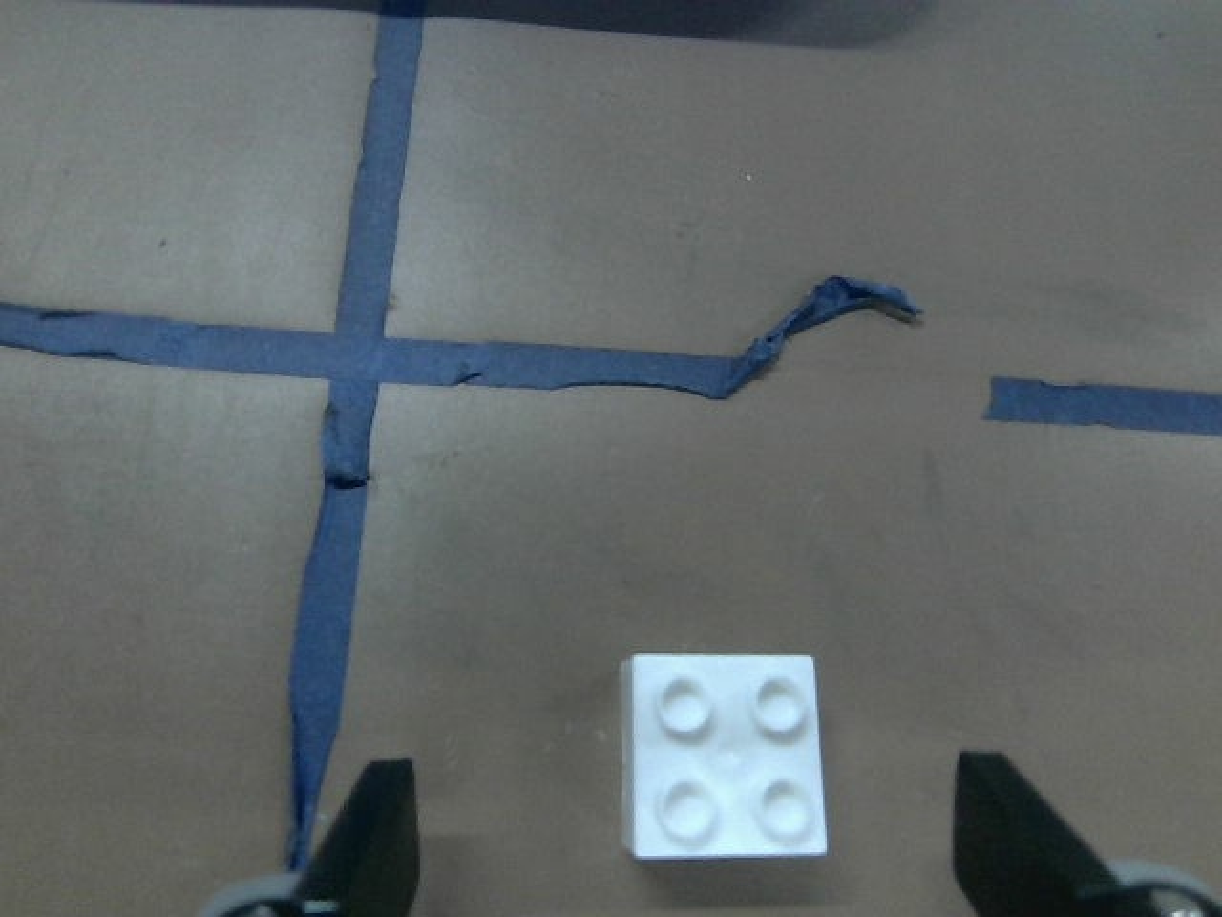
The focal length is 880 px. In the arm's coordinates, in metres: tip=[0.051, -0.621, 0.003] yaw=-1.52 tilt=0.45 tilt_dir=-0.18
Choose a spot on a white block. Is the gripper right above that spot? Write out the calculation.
White block: pixel (722, 772)
Where the gripper would land: (682, 784)
Error right in the picture ≈ 0.004 m
Error up in the picture ≈ 0.002 m
Picture right, in the arm's axes = (cos(yaw), sin(yaw)) = (cos(-1.52), sin(-1.52)) = (0.051, -0.999)
Picture up, in the arm's axes = (-sin(yaw), cos(yaw)) = (0.999, 0.051)
Move = error right × picture right + error up × picture up = 0.004 × (0.051, -0.999) + 0.002 × (0.999, 0.051) = (0.002, -0.004) m
Goal = tip + move = (0.051, -0.621) + (0.002, -0.004) = (0.053, -0.625) m
Distance to move = √(0.002² + (-0.004)²) = 0.004 m
Lined up (within 0.02 m)? 0.004 < 0.02, so yes
